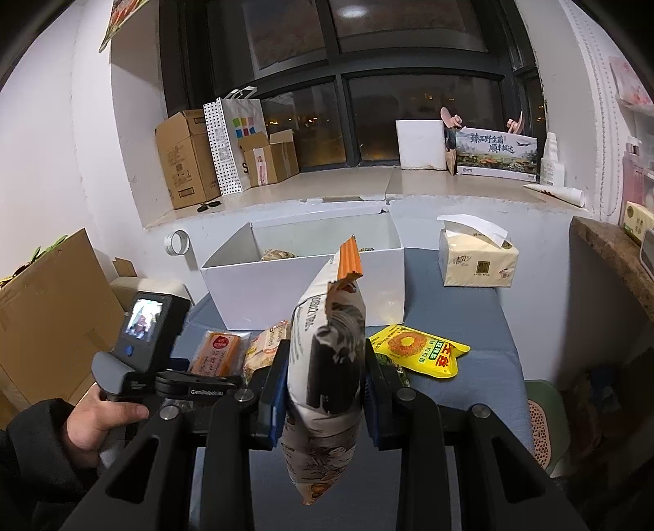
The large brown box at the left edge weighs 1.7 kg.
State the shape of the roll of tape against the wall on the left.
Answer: It is round, like a ring with a hole in the middle.
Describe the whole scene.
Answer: A hand-held gripper holds an upright packet over a table with a blue-grey cover, where an open white box and several other packets sit. Behind the table, a dark-framed window has a ledge lined with cardboard boxes, a bag and other items. A hand at the left grips the device, which has a small screen.
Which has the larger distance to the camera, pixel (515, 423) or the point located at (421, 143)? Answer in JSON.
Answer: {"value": "point located at (421, 143)"}
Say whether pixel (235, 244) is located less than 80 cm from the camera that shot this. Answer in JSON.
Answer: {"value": true}
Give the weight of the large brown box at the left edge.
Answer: 1.7 kg
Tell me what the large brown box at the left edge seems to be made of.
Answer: It seems to be made of cardboard.
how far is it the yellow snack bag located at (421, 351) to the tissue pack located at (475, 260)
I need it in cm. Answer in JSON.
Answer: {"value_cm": 20.1}
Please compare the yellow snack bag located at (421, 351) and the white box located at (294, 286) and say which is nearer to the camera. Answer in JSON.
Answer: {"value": "yellow snack bag"}
